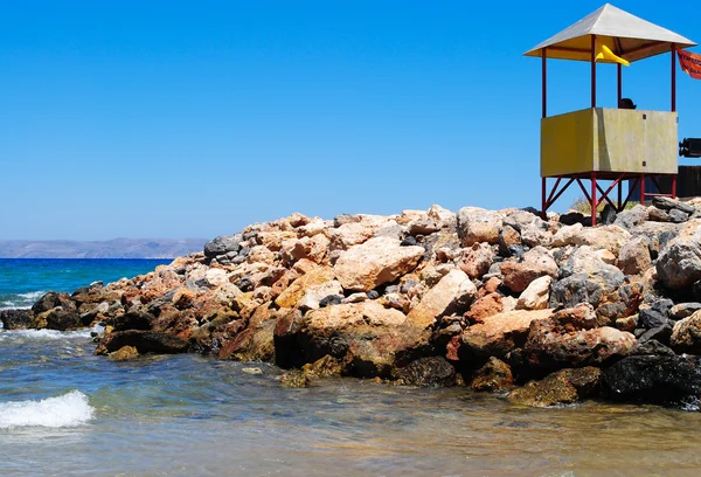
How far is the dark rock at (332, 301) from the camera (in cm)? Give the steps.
Opposite edges: (319, 302), (343, 297)
True size ≈ 38.0 cm
Size in pixels = √((343 − 319)² + (302 − 297)²) = 25 px
Focal length ≈ 870 px
Distance = focal length × true size ÷ size in pixels = 870 × 38.0 ÷ 25 = 1322.4 cm
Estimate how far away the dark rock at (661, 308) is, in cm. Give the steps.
Opposite edges: (651, 305), (673, 305)
True size ≈ 27.8 cm
Size in pixels = 673 − 651 = 22 px
Distance = focal length × true size ÷ size in pixels = 870 × 27.8 ÷ 22 = 1099.4 cm
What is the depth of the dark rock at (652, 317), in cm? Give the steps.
Opposite edges: (638, 319), (667, 319)
True size ≈ 35.8 cm
Size in pixels = 667 − 638 = 29 px
Distance = focal length × true size ÷ size in pixels = 870 × 35.8 ÷ 29 = 1074.0 cm
